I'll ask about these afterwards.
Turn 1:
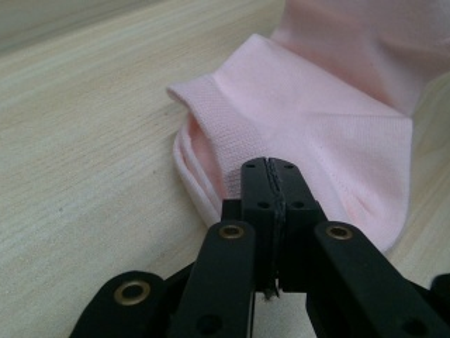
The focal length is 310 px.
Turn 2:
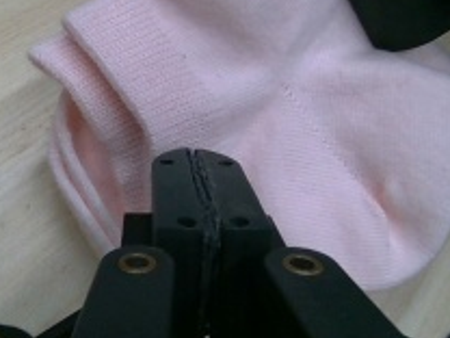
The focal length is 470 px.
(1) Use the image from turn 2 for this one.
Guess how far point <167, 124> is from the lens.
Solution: 9.2 centimeters
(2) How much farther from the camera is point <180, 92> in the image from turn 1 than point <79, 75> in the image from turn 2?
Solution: 2.6 centimeters
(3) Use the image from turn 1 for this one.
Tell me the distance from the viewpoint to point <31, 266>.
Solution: 9.5 centimeters
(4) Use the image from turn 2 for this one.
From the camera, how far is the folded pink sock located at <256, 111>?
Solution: 10.3 centimeters
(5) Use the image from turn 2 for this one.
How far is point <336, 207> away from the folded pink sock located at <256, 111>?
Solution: 2.6 centimeters
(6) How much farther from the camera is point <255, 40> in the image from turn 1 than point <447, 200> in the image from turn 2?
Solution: 4.8 centimeters
